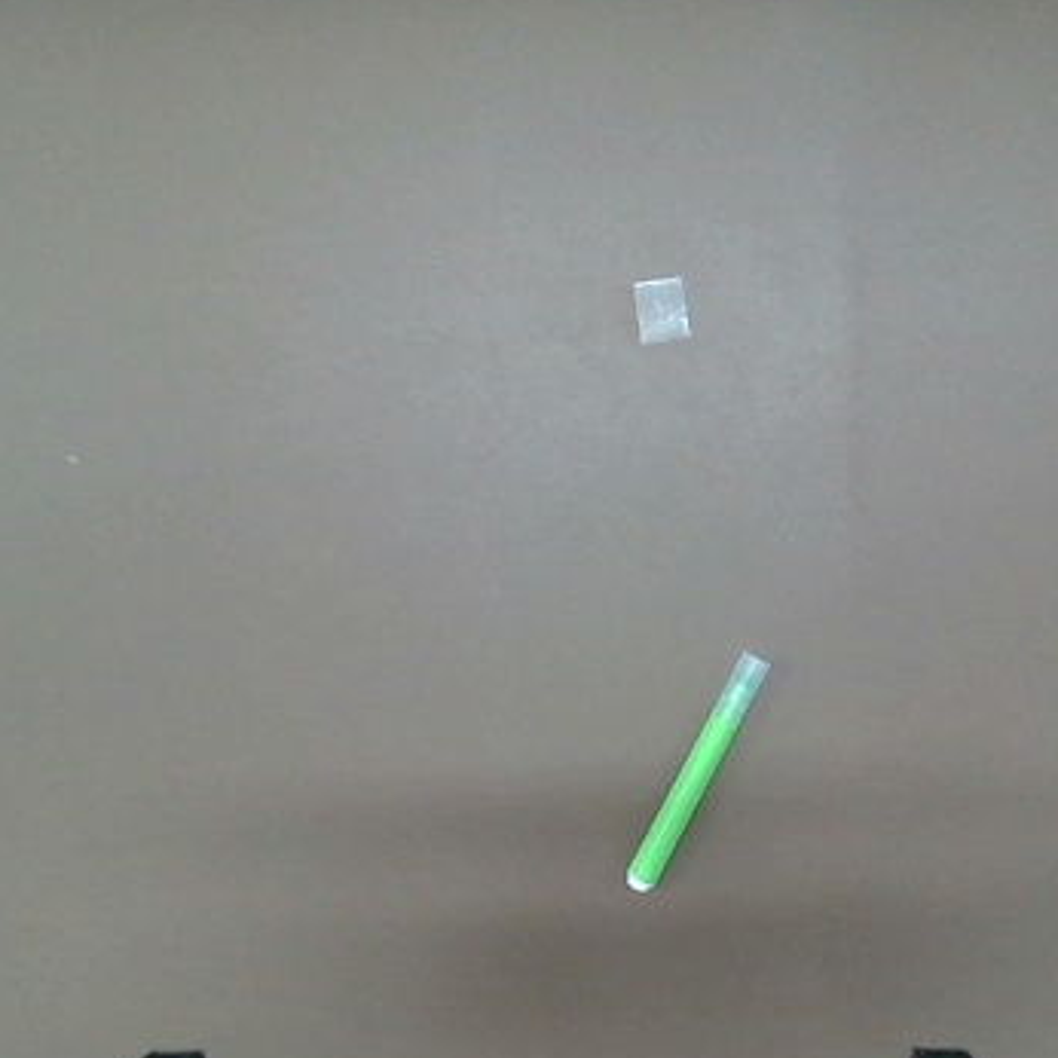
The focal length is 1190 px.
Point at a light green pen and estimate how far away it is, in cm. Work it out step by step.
Position in the image: (753, 668)
Edges: (636, 887), (756, 660)
Span in the image = √((756 - 636)² + (887 - 660)²) = 257 px
Physical span ≈ 13.0 cm
Depth = focal length × physical span / span in the image = 1190 × 13.0 / 257 = 60.2 cm
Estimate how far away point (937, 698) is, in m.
0.60
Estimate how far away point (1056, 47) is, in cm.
56.6
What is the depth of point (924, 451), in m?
0.59
